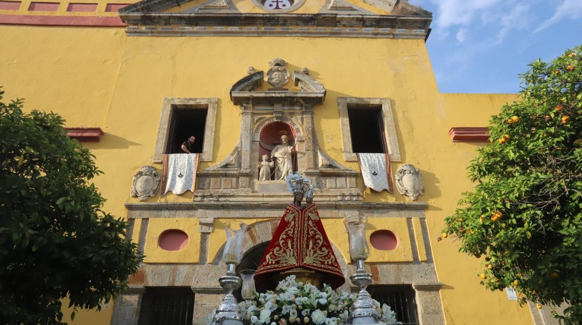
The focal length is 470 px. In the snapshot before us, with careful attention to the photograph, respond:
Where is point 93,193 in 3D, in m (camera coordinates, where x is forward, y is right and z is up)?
(6.08, -2.55, -0.41)

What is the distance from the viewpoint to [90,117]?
9.70m

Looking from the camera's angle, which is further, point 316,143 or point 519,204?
point 316,143

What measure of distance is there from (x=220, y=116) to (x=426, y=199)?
169 inches

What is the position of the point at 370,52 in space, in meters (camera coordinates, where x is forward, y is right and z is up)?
(10.65, 1.81, 2.49)

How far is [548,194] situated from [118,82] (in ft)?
27.1

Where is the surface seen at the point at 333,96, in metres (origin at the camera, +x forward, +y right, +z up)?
(9.88, 0.90, 1.40)

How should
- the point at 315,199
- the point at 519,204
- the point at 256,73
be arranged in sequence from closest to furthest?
1. the point at 519,204
2. the point at 315,199
3. the point at 256,73

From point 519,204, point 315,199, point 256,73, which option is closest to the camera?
point 519,204

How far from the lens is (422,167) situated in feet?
29.3

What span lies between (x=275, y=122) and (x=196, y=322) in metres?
4.11

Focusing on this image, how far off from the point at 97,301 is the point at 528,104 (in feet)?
19.6

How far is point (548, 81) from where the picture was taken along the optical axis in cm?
623

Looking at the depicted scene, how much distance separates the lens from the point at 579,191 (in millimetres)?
5344

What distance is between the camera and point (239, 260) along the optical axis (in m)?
4.68

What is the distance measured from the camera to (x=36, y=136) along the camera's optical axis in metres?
5.69

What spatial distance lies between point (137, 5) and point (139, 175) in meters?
4.57

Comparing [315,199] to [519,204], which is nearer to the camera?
[519,204]

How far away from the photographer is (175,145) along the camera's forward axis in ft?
32.0

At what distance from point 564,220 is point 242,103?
243 inches

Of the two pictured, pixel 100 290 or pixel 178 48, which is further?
pixel 178 48

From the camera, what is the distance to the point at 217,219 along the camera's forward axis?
8094mm

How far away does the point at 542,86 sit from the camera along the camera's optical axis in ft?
20.4
